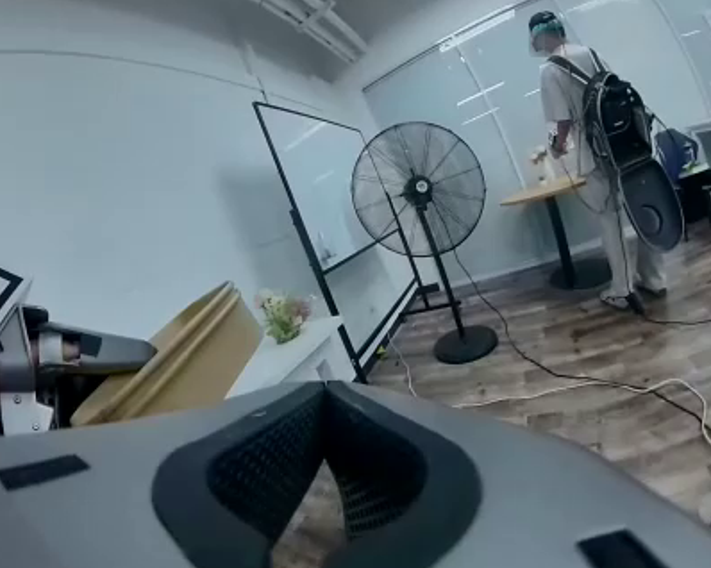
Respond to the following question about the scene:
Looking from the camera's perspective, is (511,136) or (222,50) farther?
(511,136)

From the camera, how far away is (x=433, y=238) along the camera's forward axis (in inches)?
61.98

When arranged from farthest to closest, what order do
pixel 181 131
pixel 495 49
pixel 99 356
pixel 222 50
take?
pixel 495 49
pixel 222 50
pixel 181 131
pixel 99 356

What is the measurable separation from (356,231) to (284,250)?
1.417 feet

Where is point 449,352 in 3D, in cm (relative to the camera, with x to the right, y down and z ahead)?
(58.9, 43.8, 168.1)

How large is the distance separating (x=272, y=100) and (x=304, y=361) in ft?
6.16

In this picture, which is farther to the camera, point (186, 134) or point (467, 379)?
point (467, 379)

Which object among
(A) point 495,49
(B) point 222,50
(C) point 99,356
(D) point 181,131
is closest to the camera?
(C) point 99,356

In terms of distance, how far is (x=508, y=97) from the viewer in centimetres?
199.2

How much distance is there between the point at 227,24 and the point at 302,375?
2500 mm

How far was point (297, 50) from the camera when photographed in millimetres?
2167

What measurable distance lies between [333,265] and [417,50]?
2.49 m

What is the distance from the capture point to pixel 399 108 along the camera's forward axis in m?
2.43

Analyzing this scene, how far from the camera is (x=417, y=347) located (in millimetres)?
1989

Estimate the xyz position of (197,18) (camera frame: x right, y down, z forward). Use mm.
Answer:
(-1074, -1808, 1141)

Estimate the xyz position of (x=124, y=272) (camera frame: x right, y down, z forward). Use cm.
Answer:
(-79.7, -1.6, 75.2)

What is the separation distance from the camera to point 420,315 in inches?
98.64

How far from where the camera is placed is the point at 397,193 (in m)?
1.53

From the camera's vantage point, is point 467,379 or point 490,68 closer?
point 467,379

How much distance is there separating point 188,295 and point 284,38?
274.8 centimetres

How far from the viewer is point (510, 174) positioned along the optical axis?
225.8 centimetres

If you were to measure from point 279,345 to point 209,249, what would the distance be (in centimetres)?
65.1

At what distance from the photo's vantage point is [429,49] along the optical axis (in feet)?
6.78
